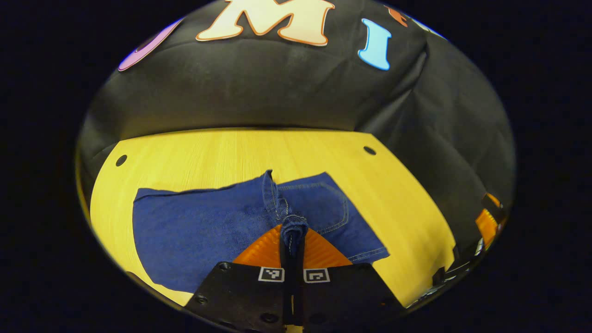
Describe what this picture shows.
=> A wide-angle view from a gripper shows it pinching a folded piece of blue denim clothing on a light wooden table, with a black covering and colourful letters behind.
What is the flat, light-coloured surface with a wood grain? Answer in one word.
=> Table
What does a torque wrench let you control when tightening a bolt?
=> It lets you control how much turning force is applied to the bolt.
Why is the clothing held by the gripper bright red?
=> It isn't red; it's blue.
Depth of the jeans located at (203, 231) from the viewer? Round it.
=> about 17 cm
